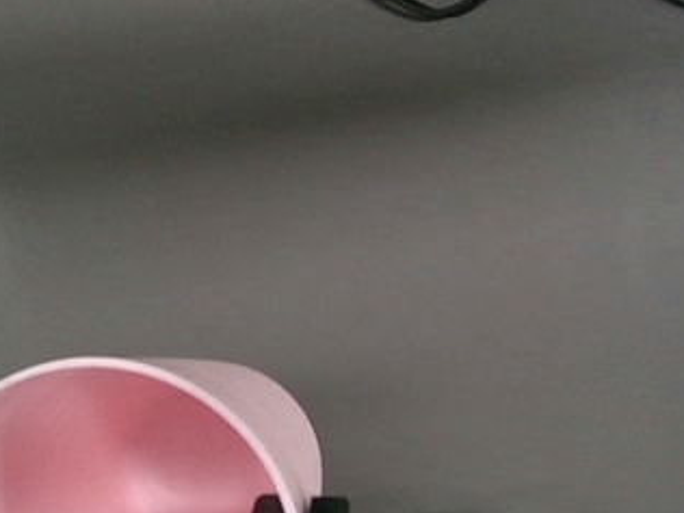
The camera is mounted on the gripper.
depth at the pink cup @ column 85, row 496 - 0.192 m
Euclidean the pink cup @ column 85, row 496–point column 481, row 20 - 0.459 m
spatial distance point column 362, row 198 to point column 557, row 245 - 0.138 m
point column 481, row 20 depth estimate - 0.567 m
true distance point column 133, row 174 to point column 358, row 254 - 0.163 m
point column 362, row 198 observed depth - 0.574 m
